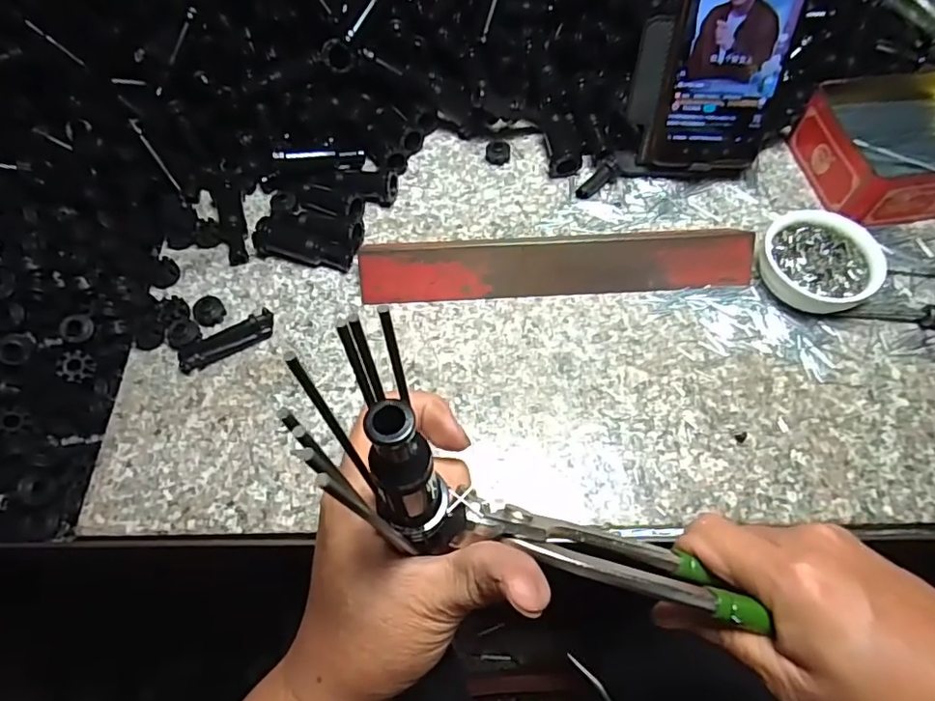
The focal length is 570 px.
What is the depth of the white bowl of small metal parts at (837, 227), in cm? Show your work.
Edge pixels: (758, 263), (887, 263)
Actual span: about 8.4 cm
Apparent span = 887 - 758 = 129 px
Depth = focal length * actual span / apparent span = 570 * 8.4 / 129 = 37.1 cm
